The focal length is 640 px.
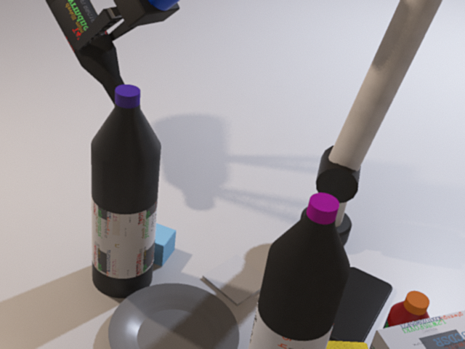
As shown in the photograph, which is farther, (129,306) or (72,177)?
(72,177)

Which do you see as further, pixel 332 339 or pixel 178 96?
pixel 178 96

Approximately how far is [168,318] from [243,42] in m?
0.960

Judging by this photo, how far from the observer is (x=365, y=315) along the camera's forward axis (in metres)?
0.927

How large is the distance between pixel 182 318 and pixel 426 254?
0.438 meters

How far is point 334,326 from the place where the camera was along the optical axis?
35.60 inches

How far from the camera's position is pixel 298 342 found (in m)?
0.687

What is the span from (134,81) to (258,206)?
485mm

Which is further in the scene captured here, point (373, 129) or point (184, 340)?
point (373, 129)

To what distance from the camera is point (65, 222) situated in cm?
102.3

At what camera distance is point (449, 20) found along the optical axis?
6.517ft

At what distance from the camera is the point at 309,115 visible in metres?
1.400

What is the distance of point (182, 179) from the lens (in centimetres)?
115.5

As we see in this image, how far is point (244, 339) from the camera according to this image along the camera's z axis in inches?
34.50

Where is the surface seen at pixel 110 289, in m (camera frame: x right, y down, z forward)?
(-0.172, 0.162, 0.900)

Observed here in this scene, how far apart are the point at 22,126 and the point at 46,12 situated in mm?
554

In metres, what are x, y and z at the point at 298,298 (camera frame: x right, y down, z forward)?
(0.068, 0.126, 0.650)
